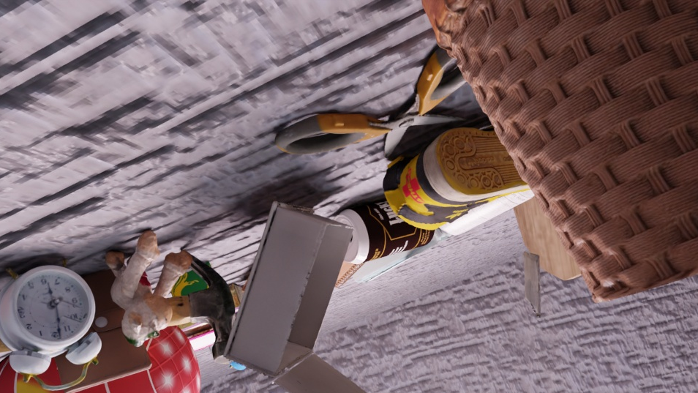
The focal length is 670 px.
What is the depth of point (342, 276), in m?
0.976
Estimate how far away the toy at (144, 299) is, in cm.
66.3
